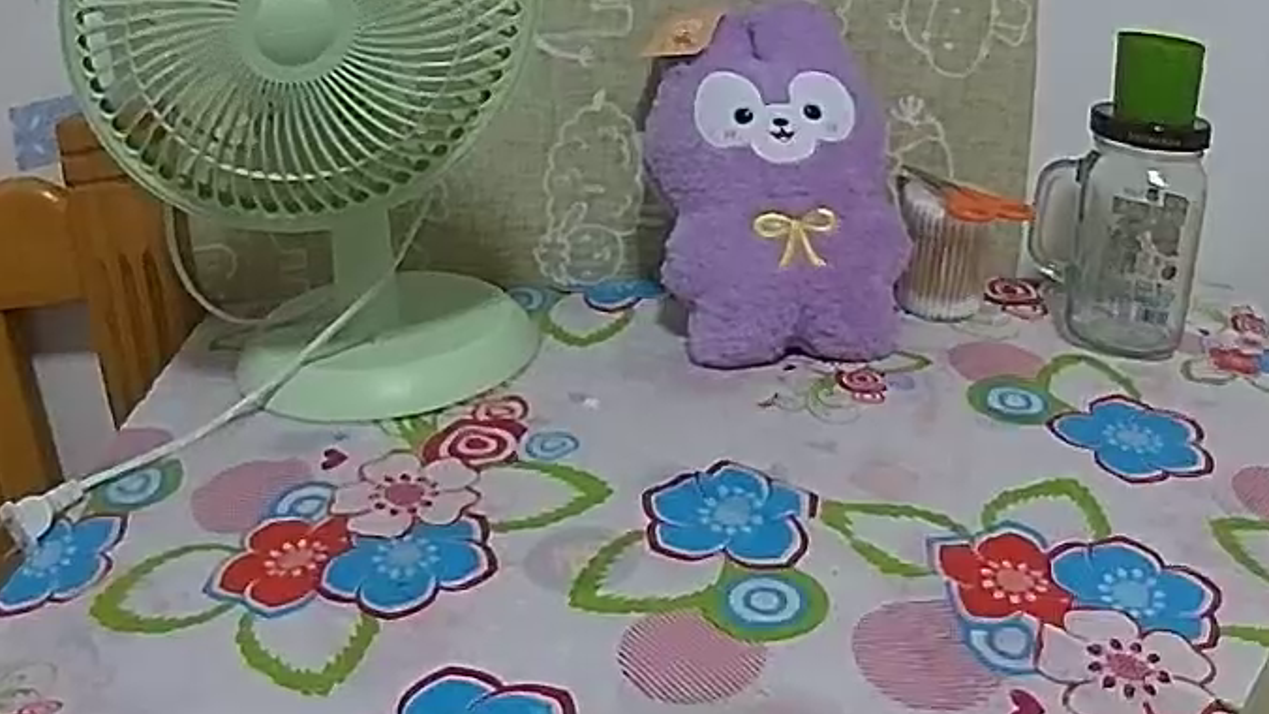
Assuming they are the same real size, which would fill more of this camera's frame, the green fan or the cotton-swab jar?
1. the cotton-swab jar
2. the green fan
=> 2
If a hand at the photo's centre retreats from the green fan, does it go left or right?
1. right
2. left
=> 1
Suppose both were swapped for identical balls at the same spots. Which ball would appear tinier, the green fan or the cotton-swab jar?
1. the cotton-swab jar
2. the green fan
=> 1
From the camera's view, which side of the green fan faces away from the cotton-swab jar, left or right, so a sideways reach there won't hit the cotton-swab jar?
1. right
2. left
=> 2
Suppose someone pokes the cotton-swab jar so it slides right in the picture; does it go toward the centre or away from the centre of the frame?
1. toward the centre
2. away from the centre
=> 2
